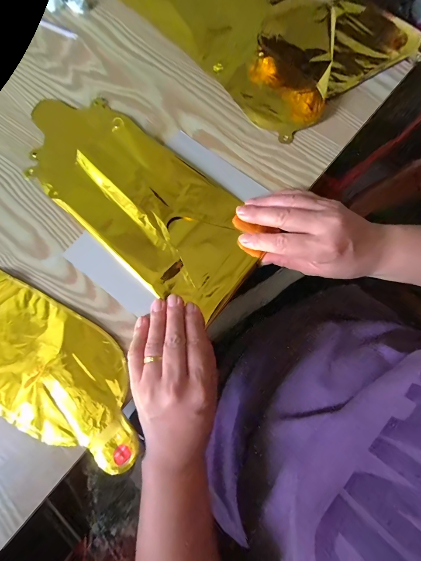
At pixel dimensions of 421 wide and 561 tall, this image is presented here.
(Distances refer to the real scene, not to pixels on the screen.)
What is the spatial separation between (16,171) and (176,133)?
0.185 metres

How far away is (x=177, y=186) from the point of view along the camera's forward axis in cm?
28.4

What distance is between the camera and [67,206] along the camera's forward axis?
0.278 metres

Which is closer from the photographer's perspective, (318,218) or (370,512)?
(370,512)

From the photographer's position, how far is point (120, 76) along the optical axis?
0.318 metres

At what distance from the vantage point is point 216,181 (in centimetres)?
28.4

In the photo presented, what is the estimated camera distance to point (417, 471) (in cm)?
15.0

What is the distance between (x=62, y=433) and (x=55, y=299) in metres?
0.123

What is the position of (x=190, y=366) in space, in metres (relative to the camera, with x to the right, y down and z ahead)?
(-0.016, 0.071, 0.214)

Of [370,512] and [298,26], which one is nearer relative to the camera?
[370,512]

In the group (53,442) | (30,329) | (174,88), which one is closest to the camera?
(53,442)

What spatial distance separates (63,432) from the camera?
0.762 feet

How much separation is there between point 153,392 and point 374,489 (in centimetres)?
15.6

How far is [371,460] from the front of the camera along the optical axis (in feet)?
0.547

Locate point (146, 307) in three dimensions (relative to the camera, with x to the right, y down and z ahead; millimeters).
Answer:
(-64, 27, 261)

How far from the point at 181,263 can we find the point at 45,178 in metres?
0.181

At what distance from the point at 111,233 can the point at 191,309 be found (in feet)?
0.393

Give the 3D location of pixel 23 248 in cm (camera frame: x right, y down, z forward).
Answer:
(-19.6, -3.4, 27.2)

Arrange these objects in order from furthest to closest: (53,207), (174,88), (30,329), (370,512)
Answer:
(174,88) → (53,207) → (30,329) → (370,512)

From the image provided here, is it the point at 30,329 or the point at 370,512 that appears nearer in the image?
the point at 370,512

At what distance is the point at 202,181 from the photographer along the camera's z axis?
28.4 cm

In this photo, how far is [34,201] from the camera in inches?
11.20

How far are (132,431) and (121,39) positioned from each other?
0.453 metres
